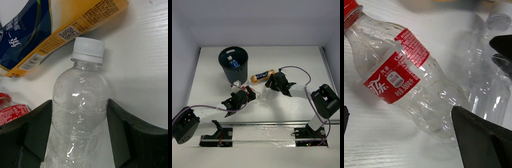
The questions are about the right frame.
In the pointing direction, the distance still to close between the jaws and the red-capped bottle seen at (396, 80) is 12 mm.
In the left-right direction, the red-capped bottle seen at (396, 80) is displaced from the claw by 2 mm left.
